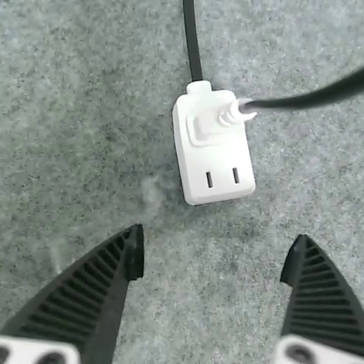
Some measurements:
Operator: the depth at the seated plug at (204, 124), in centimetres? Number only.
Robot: 13.9
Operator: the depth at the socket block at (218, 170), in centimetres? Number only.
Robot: 15.0
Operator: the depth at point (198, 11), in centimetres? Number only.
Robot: 18.1
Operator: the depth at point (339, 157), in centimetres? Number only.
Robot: 18.3
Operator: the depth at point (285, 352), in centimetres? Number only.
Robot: 7.6
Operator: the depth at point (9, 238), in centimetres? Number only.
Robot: 15.1
